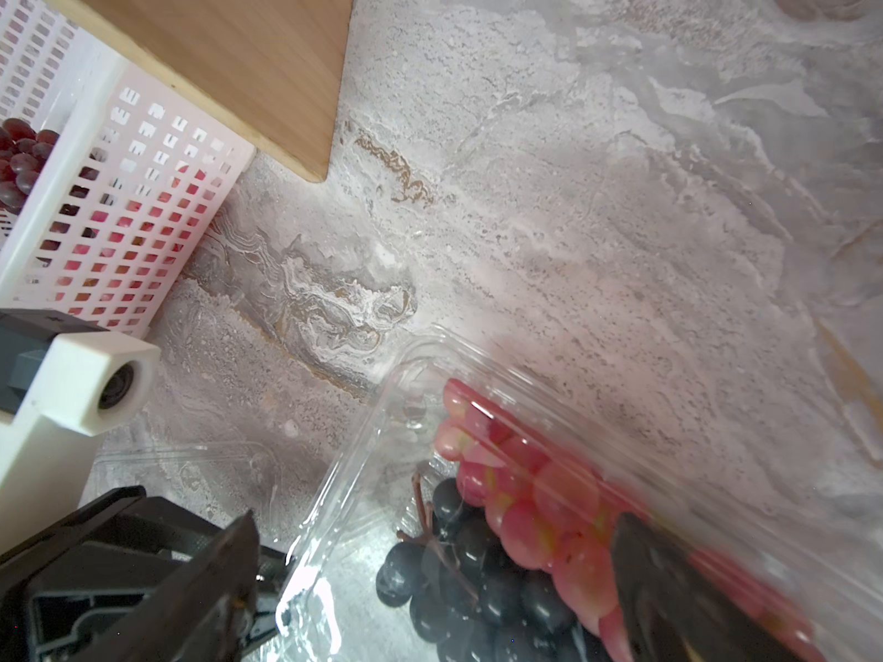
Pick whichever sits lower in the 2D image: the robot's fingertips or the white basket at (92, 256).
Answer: the robot's fingertips
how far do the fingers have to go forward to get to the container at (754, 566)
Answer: around 2.7 cm
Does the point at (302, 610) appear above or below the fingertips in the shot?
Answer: below
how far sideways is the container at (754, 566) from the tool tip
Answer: right 12.4 cm
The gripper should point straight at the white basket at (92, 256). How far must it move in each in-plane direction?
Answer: left 19.3 cm, up 2.6 cm
